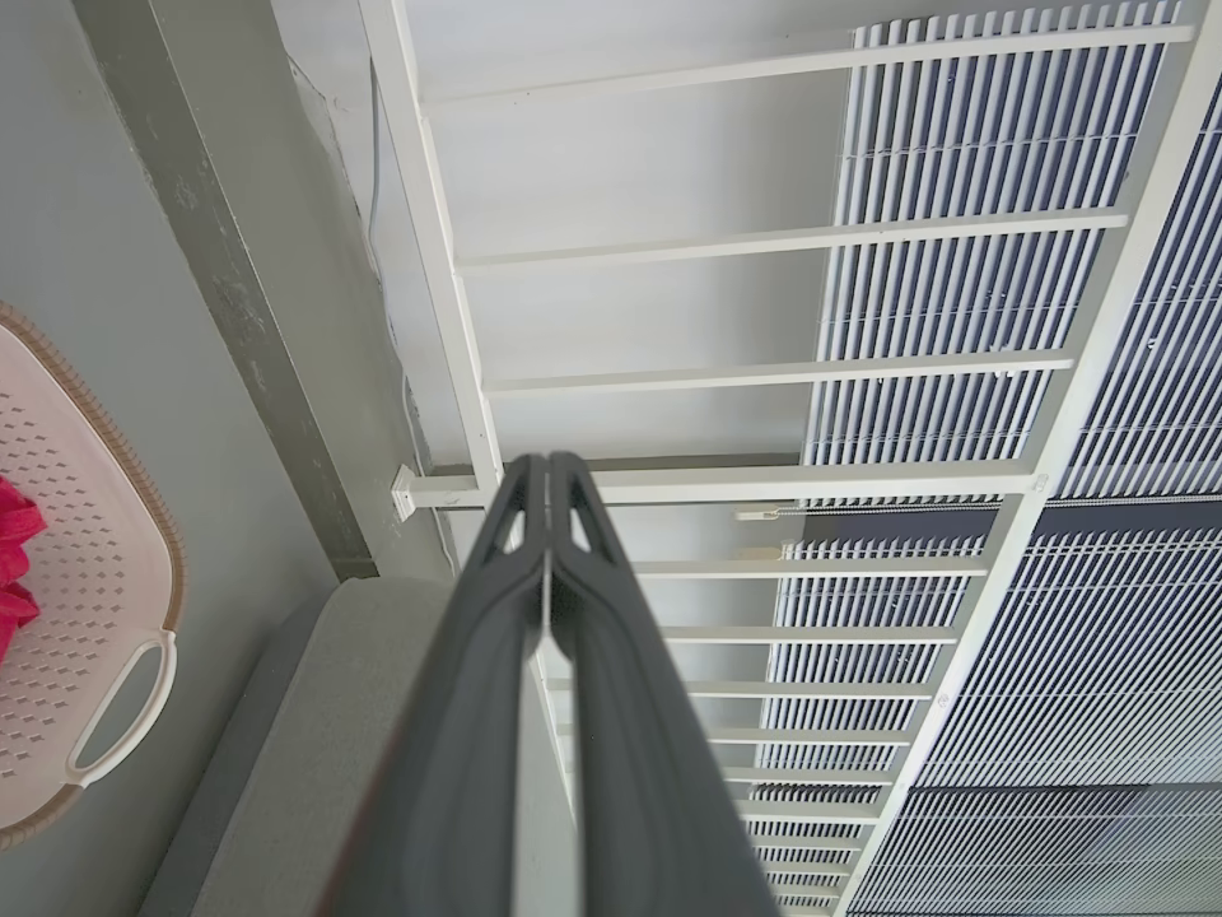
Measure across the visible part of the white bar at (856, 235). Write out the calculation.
Actual span ~ 76.9 cm
Opposite edges: (456, 265), (1126, 215)
Apparent span = sqrt((1126 - 456)**2 + (265 - 215)**2) = 672 px
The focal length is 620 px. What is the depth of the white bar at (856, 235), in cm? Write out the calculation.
Distance from the camera = focal length * actual span / apparent span = 620 * 76.9 / 672 = 70.9 cm
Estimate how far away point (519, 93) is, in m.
0.678
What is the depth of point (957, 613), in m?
1.045
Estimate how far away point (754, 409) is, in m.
1.092
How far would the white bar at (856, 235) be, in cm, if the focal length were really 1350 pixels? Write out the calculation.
Distance from the camera = focal length * actual span / apparent span = 1350 * 76.9 / 672 = 154.5 cm
